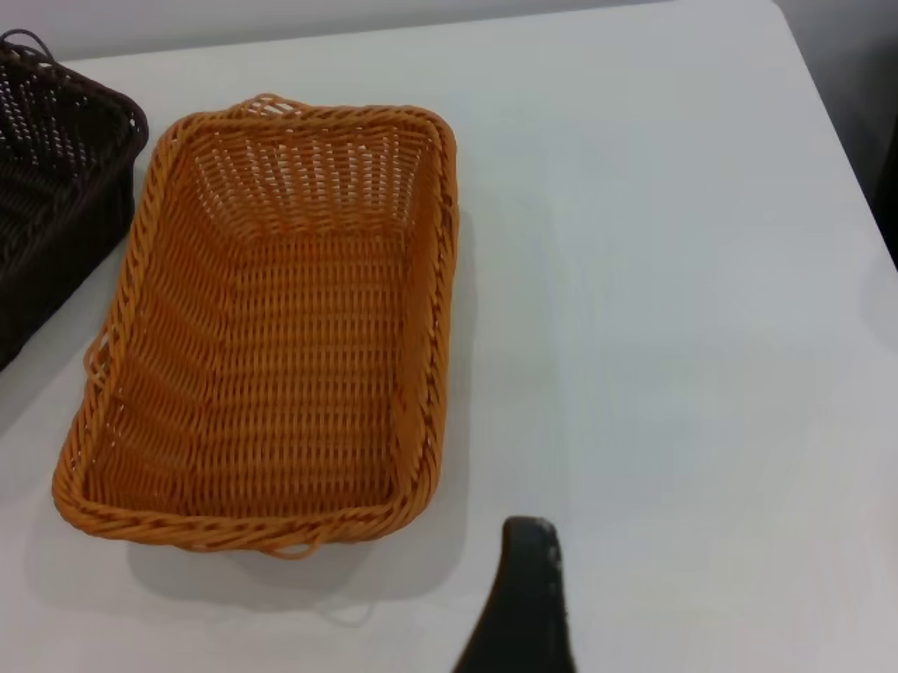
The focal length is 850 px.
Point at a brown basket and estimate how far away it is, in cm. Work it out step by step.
Position in the image: (263, 412)
Edges: (110, 313), (448, 341)
Apparent size = √((448 − 110)² + (341 − 313)²) = 339 px
True size ≈ 19.9 cm
Distance from the camera = focal length × true size / apparent size = 850 × 19.9 / 339 = 49.9 cm
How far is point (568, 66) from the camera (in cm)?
69.0
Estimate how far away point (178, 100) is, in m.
0.708
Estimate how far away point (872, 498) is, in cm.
48.0
